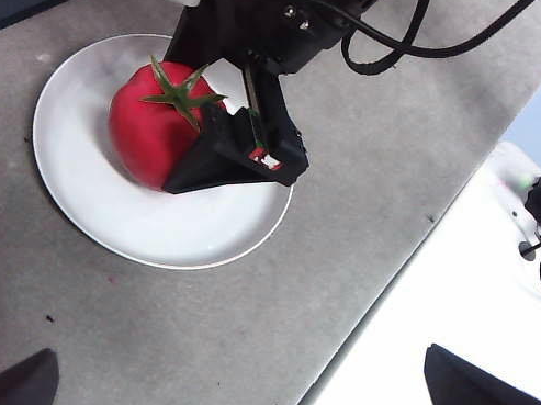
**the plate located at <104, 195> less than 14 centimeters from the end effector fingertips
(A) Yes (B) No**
B

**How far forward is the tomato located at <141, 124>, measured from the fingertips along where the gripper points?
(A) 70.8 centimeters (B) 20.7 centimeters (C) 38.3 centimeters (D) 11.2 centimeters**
B

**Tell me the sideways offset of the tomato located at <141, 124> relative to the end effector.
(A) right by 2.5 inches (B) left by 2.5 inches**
B

